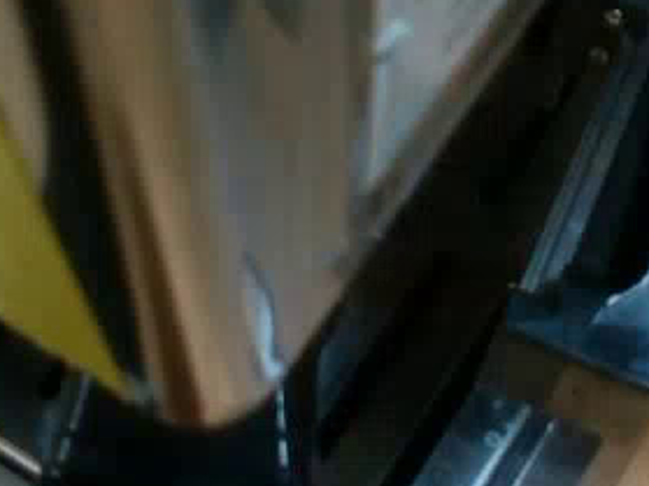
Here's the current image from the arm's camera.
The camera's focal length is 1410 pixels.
By how much does the camera's distance to the point at x=359, y=403 exceed its distance to the point at x=296, y=94? Give it in millimetres. Return JSON.
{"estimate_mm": 197}
Let me know the depth of the point at x=340, y=108. Give it in millimetres. Return JSON.
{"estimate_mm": 70}
Which of the point at x=33, y=133 and the point at x=450, y=275 is at the greater distance from the camera? Return JSON.
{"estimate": "point at x=450, y=275"}
Let me know whether the point at x=108, y=352 is farther from the camera than 33 mm. Return JSON.
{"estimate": true}
Between the point at x=108, y=352 and the point at x=359, y=403, how far is it? Give it in millimetres. Return JSON.
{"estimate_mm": 189}
The point at x=361, y=1 — depth? Give it in millimetres. Return JSON.
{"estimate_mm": 66}
